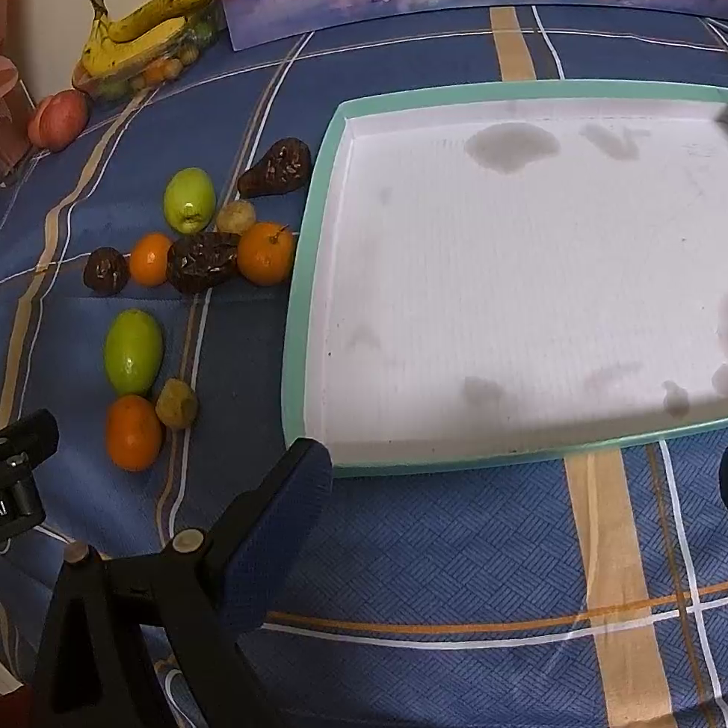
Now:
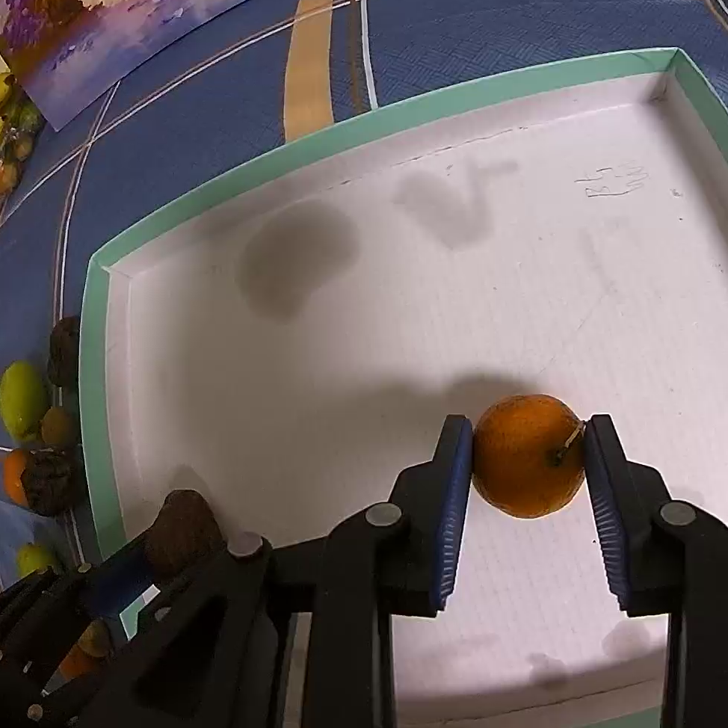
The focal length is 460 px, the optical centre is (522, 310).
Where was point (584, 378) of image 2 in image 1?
[690, 228]
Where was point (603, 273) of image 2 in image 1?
[698, 186]
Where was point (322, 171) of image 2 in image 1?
[534, 106]
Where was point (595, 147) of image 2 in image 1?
[691, 134]
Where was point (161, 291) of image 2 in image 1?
[390, 148]
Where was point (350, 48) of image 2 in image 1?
[542, 56]
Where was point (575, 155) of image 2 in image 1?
[681, 135]
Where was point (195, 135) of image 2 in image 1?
[420, 73]
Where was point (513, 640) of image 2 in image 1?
[653, 369]
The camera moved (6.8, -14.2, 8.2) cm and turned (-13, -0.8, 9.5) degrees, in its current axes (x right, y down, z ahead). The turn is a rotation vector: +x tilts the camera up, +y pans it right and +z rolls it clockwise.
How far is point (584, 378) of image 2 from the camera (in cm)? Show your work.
In image 1: (690, 228)
Lens distortion: too large to triangulate
Estimated depth ~ 15.0 cm
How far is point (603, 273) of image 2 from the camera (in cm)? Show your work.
In image 1: (698, 186)
Lens distortion: too large to triangulate
Estimated depth ~ 16.0 cm
